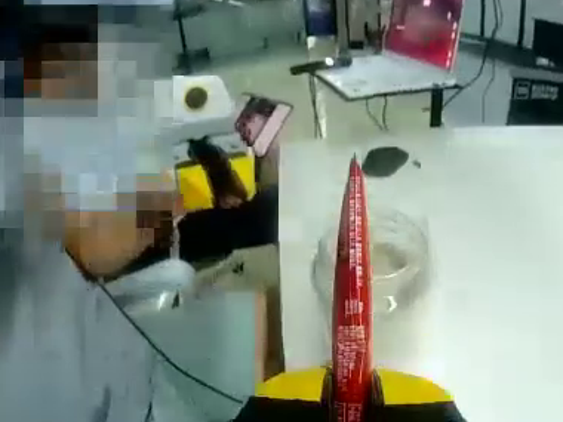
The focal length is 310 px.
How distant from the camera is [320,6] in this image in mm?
4686

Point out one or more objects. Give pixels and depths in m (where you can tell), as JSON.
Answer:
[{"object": "red coffee pouch", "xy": [350, 327], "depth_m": 0.100}, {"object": "glass cup", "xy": [374, 261]}]

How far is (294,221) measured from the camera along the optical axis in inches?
18.43

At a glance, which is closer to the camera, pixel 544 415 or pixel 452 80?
pixel 544 415

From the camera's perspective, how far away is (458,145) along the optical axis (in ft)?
1.932

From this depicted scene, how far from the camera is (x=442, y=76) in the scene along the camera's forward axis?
1.902 feet

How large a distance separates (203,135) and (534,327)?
15.99 inches

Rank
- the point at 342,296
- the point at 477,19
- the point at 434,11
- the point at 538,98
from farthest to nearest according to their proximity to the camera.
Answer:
the point at 477,19, the point at 538,98, the point at 434,11, the point at 342,296

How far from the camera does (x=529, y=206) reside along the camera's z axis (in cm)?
39.1

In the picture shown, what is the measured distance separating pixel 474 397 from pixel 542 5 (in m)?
4.527

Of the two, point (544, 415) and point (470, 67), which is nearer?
point (544, 415)

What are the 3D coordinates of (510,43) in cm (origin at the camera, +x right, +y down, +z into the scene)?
(300.1, -244.4, 301.7)

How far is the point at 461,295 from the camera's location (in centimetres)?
29.9

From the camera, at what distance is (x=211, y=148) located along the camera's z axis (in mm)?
290

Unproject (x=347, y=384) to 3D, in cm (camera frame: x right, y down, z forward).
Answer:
(2.0, 5.9, 9.2)

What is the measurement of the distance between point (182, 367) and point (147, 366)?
0.069m

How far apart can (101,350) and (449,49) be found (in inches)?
32.53

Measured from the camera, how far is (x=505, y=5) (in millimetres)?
2773
